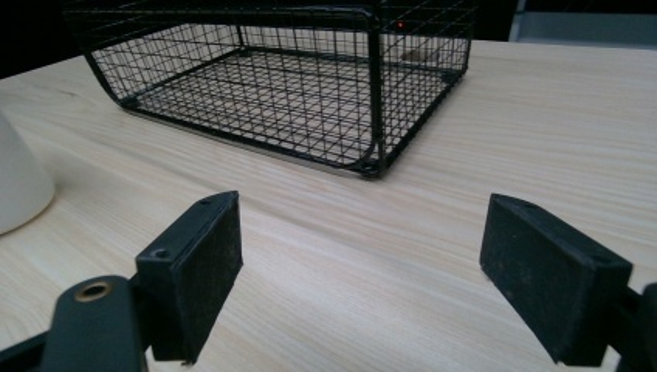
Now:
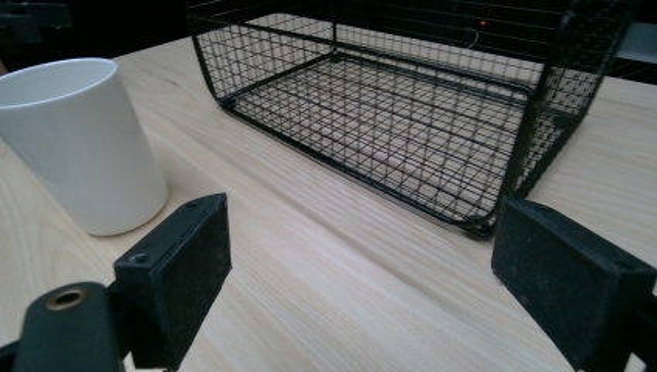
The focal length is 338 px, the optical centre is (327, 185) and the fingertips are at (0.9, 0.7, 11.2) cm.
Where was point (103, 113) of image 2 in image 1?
out of view
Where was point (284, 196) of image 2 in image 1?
[184, 174]
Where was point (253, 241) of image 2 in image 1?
[149, 217]
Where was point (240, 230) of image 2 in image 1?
[137, 210]
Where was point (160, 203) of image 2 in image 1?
[45, 202]
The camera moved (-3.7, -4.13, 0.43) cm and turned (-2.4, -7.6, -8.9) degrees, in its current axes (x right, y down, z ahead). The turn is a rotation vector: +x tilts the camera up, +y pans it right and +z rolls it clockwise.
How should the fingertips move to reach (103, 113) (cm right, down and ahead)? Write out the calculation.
In image 1: out of view, so can't triangulate
Estimated depth ~ 19.1 cm
Right of the camera = (x - centre x) * depth / focal length = (103 - 327) * 19.1 / 338 = -12.7 cm
Down from the camera = (y - centre y) * depth / focal length = (113 - 185) * 19.1 / 338 = -4.1 cm
From the fingertips = (right, down, depth) - fingertips = (-12.7, -4.1, 19.1) - (0.9, 0.7, 11.2) = (-13.6, -4.8, 7.9) cm
Would closing now pinch that exact spot? no
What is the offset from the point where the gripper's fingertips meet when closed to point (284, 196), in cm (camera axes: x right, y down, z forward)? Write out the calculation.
In image 1: (184, 174)
Lens distortion: small
With the camera's turn undone = (184, 174) rotated by (2.4, 7.6, 8.9) degrees = (238, 143)
Parallax in y = 143 - 196 = -53 px
Pixels from centre = 143 - 185 = -42 px
Depth = (focal length * move down - pixels from centre * move ahead) / parallax = (338 * (-4.13) - (-42) * 0.43) / (-53) = (-1395.94 - (-18.06)) / (-53) = -1377.88 / (-53) = 26.0 cm
Right of the camera = (x - centre x) * depth / focal length = (284 - 327) * 26.0 / 338 = -3.3 cm
Down from the camera = (y - centre y) * depth / focal length = (196 - 185) * 26.0 / 338 = 0.8 cm
From the fingertips = (right, down, depth) - fingertips = (-3.3, 0.8, 26.0) - (0.9, 0.7, 11.2) = (-4.2, 0.1, 14.8) cm
Would closing now pinch that exact spot? no
